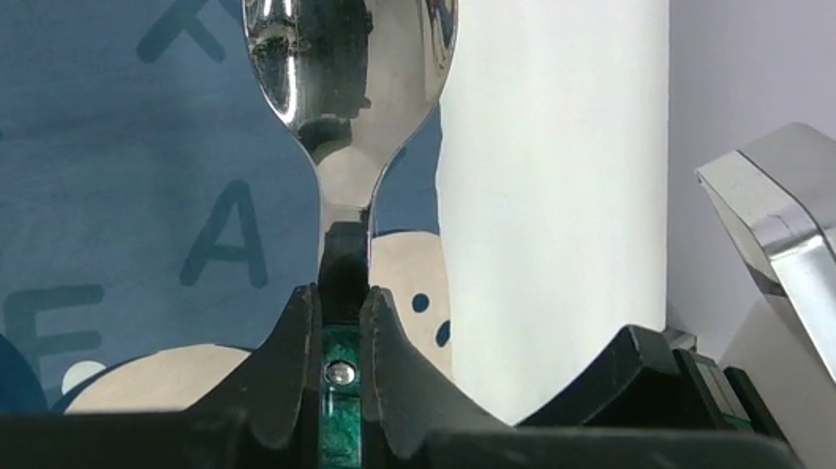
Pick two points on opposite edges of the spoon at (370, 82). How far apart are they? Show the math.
Real span ≈ 3.8 cm
Edges: (259, 82), (443, 82)
Span in pixels = 443 - 259 = 184 px
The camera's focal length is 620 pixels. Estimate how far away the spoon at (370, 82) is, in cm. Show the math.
Distance from the camera = focal length * real span / span in pixels = 620 * 3.8 / 184 = 12.8 cm
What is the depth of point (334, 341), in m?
0.108
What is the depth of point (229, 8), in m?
0.304
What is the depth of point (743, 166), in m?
0.132
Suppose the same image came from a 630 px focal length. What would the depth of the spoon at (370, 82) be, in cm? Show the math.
Distance from the camera = focal length * real span / span in pixels = 630 * 3.8 / 184 = 13.0 cm
